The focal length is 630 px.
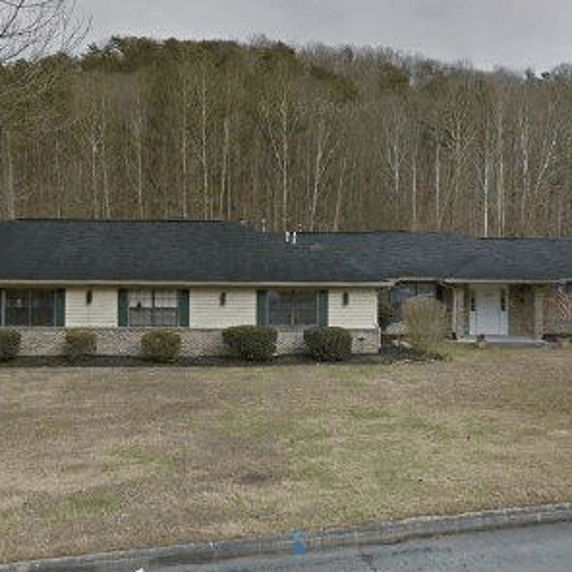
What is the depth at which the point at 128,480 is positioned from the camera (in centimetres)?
646

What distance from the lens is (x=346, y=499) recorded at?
5993 millimetres

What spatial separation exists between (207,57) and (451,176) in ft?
59.1

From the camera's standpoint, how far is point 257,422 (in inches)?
368

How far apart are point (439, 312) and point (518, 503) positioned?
14.4 m

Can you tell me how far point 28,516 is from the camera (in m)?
5.40

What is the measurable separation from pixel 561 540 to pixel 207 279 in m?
12.5

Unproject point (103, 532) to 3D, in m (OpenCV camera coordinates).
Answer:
(-1.48, 1.98, 5.09)

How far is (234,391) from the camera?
12064 mm

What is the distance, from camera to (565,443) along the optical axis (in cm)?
820

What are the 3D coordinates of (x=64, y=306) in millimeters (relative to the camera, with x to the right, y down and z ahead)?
(-5948, 529, 16586)

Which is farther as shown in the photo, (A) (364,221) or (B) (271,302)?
(A) (364,221)

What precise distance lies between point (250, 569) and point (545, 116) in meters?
45.3

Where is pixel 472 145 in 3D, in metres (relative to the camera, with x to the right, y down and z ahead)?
(12.28, -9.35, 42.03)

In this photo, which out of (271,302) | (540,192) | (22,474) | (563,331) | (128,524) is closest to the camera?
(128,524)

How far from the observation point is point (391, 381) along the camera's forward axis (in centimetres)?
1331

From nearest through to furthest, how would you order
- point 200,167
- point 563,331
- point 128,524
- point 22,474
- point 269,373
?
1. point 128,524
2. point 22,474
3. point 269,373
4. point 563,331
5. point 200,167

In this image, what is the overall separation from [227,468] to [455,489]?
238cm

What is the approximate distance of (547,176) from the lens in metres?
42.8

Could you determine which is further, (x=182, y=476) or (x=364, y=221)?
(x=364, y=221)

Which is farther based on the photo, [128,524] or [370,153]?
[370,153]

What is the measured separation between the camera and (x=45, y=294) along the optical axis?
1662cm

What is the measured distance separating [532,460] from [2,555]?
18.3ft
